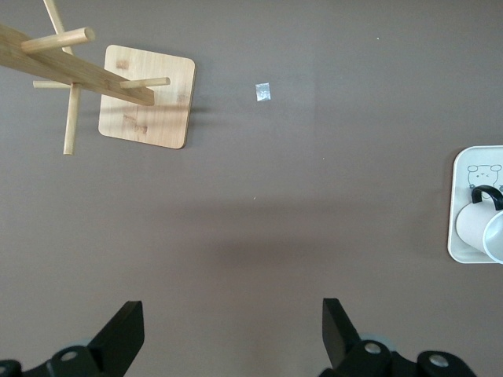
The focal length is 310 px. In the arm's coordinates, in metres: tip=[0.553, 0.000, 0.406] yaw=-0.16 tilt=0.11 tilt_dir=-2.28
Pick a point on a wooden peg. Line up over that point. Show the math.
Wooden peg: pixel (81, 35)
Spot straight below the gripper: (260, 186)
Error right in the image ≈ -0.119 m
Error up in the image ≈ 0.167 m
Image right, in the arm's axes = (cos(yaw), sin(yaw)) = (cos(-0.16), sin(-0.16)) = (0.987, -0.159)
Image up, in the arm's axes = (-sin(yaw), cos(yaw)) = (0.159, 0.987)
Move = error right × image right + error up × image up = -0.119 × (0.987, -0.159) + 0.167 × (0.159, 0.987) = (-0.091, 0.184) m
Target = tip + move = (0.553, 0.000) + (-0.091, 0.184) = (0.462, 0.184) m
Length of the move = √((-0.091)² + 0.184²) = 0.205 m
Lined up before the move (within 0.02 m)? 0.205 ≥ 0.02, so no
